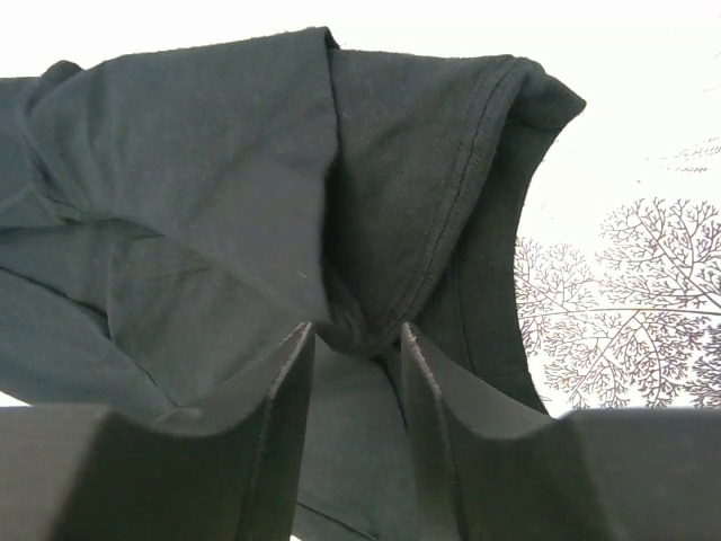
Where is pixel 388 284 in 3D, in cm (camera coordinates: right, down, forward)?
(1.1, 0.4, 18.0)

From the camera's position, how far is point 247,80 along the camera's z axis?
179 millimetres

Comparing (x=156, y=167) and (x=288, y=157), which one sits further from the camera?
(x=156, y=167)

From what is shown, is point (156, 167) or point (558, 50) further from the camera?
point (156, 167)

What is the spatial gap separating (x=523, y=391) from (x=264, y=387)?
0.132 metres

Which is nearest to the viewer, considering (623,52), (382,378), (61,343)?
(623,52)

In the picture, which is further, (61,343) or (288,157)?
(61,343)

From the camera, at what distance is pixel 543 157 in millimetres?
163

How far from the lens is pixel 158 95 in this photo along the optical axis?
195mm

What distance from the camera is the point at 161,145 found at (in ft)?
0.643

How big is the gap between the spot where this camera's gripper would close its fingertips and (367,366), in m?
0.064

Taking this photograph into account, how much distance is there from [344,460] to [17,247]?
288mm

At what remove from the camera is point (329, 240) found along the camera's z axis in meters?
0.185

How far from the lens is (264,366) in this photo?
0.337 feet

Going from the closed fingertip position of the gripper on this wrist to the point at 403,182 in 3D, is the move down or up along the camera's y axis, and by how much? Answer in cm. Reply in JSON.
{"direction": "up", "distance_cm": 5.5}

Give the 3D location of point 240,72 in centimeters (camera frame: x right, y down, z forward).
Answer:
(-4.9, -8.3, 18.1)

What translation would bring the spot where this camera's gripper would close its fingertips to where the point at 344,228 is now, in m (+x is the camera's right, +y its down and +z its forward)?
(-0.005, -0.038, 0.032)

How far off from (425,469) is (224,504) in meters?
0.049

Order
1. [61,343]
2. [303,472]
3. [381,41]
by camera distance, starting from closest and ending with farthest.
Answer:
[381,41] → [303,472] → [61,343]

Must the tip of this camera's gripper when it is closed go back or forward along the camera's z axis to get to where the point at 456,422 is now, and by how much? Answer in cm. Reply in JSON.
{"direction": "back", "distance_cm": 8.0}

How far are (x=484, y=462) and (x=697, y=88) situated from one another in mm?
153

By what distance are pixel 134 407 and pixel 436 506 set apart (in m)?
0.278

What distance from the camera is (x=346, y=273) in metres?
0.185

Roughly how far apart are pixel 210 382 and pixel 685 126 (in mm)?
256

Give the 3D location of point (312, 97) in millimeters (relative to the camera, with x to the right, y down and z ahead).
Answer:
(-19, -69, 171)

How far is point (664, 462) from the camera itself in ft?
0.103

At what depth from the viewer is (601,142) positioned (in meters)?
0.155
